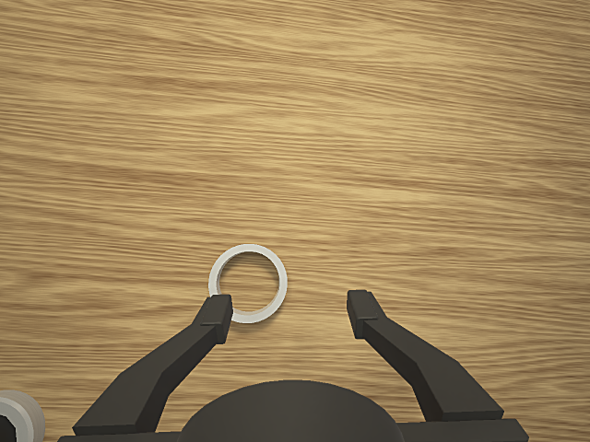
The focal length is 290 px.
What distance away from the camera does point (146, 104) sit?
1.279 feet

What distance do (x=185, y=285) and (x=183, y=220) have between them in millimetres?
83

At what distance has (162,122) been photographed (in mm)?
389

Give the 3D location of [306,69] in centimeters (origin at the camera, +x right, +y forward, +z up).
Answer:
(1.7, 41.9, 21.9)

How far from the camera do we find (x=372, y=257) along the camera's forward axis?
0.393 m

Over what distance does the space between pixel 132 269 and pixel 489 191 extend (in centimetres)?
50.1

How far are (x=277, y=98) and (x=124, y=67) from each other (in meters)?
0.211

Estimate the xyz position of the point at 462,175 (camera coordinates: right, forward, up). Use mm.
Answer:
(243, 421, 66)

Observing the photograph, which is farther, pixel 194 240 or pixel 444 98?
pixel 444 98

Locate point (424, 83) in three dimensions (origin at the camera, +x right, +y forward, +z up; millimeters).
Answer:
(194, 435, 207)

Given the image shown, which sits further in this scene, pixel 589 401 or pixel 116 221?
pixel 589 401

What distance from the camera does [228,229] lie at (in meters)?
0.379

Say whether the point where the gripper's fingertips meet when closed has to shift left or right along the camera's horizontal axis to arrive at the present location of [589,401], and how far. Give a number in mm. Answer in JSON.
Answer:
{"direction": "right", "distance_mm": 405}

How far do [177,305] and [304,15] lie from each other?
446 millimetres

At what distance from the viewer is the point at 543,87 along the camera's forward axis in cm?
45.4

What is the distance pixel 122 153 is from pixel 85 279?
0.541ft

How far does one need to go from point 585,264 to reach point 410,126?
1.064ft

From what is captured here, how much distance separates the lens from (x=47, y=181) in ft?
1.198

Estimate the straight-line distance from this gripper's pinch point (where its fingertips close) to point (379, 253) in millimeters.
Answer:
276

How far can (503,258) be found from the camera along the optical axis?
16.17 inches

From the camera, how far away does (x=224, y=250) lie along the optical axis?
1.231 feet

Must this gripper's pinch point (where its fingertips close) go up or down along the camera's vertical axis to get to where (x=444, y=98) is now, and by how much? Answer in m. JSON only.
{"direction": "up", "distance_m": 0.225}

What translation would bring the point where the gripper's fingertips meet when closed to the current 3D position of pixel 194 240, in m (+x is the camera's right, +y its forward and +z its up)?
(-0.127, 0.229, 0.015)

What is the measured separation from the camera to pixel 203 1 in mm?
417
